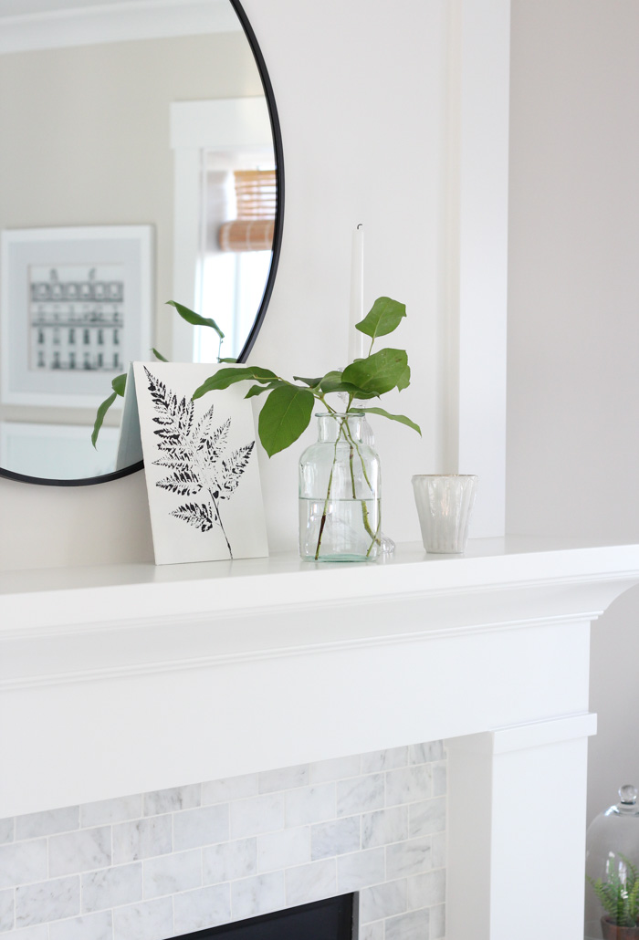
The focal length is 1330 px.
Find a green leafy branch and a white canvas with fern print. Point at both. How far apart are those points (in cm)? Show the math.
Green leafy branch: at (306, 391), depth ≈ 161.4 cm
White canvas with fern print: at (199, 465), depth ≈ 165.7 cm
Gap across the image ≈ 16.0 cm
Depth gap = 165.7 - 161.4 = 4.3 cm
Total distance = √(gap across the image² + depth gap²) = √(16.0² + 4.3²) = 16.6 cm
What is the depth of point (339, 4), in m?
1.84
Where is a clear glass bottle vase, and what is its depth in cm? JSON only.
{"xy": [340, 494], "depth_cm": 164.9}
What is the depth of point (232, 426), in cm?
169.1
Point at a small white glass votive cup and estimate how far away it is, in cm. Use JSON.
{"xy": [445, 510], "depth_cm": 171.1}
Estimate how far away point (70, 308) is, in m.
1.62
